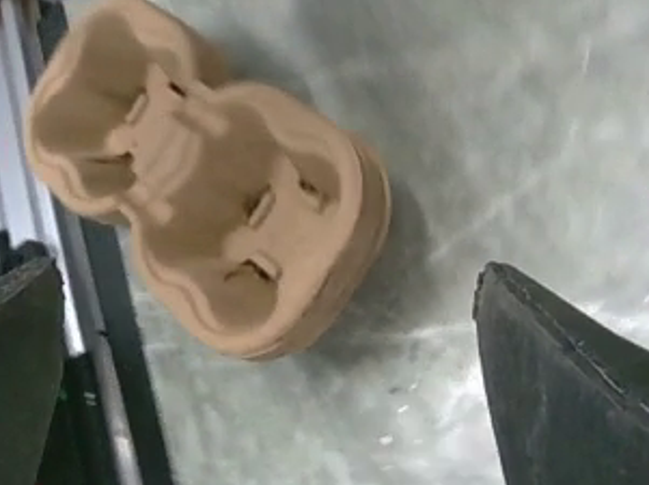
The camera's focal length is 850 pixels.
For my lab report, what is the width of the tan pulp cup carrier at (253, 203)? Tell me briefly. The width across the tan pulp cup carrier at (253, 203) works out to 9.8 centimetres.
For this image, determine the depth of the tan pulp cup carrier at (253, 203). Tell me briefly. The camera is separated from the tan pulp cup carrier at (253, 203) by 40.2 centimetres.
